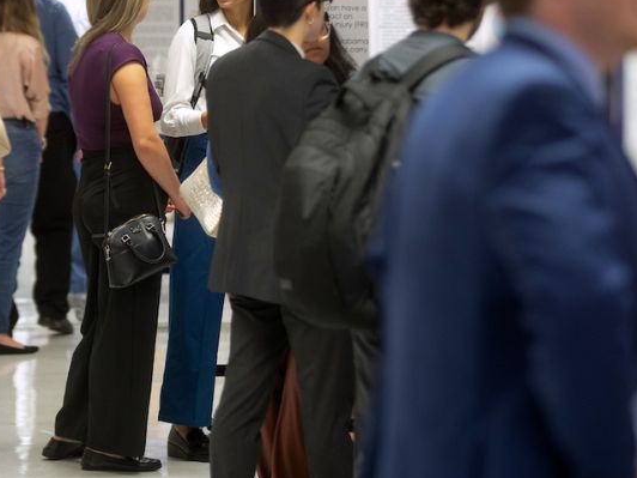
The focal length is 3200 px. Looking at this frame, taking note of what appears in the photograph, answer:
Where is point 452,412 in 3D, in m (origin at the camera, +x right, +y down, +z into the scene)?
(0.15, 0.19, 3.58)

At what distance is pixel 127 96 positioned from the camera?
9.61 meters

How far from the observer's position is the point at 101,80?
9.71 metres

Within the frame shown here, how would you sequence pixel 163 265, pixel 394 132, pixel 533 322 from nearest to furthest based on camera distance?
1. pixel 533 322
2. pixel 394 132
3. pixel 163 265

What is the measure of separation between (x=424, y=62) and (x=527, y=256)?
9.96 feet

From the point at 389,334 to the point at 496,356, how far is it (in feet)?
0.95

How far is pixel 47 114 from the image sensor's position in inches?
569

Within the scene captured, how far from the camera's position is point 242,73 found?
7.77 metres

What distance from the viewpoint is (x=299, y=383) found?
7826 millimetres

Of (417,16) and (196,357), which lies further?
(196,357)

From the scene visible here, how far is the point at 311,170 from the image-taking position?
6.35 metres

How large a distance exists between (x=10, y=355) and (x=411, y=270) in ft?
36.1

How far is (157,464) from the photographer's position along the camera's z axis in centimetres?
1041

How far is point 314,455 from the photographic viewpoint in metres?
7.83

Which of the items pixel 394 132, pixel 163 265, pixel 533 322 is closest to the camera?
pixel 533 322

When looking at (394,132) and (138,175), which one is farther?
(138,175)

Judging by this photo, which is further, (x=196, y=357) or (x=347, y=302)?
(x=196, y=357)

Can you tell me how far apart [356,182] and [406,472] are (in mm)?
2614

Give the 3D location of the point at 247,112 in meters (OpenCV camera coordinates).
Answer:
(-0.17, -0.31, 7.73)

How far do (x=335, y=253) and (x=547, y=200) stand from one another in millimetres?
2921

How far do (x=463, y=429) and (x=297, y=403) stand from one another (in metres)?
5.25

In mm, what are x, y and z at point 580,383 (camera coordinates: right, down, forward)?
(278, 154, 3407)

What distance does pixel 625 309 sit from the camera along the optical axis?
3.43 meters
